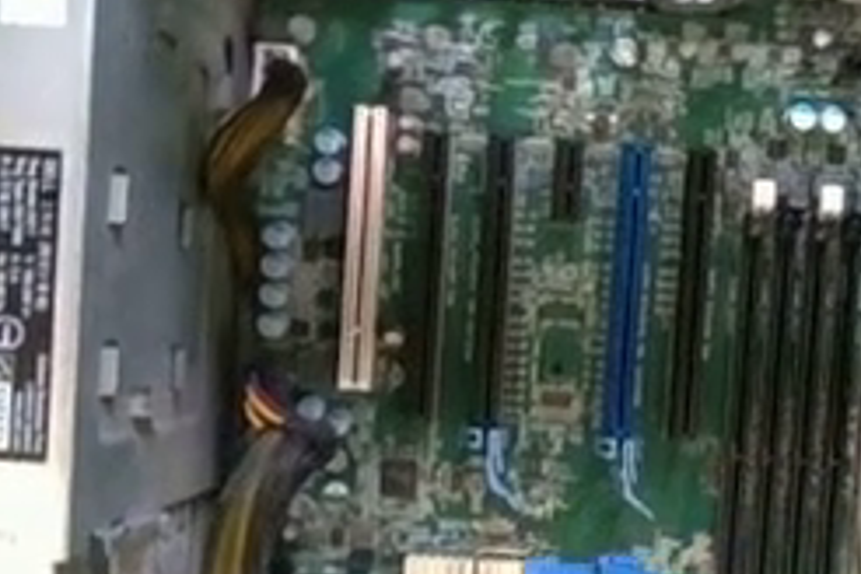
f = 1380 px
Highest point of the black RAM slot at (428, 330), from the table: 0.9 in
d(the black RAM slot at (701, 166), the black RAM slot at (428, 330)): 3.9 in
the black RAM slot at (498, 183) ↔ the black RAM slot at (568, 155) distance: 0.9 in
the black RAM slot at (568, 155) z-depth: 16.7 in
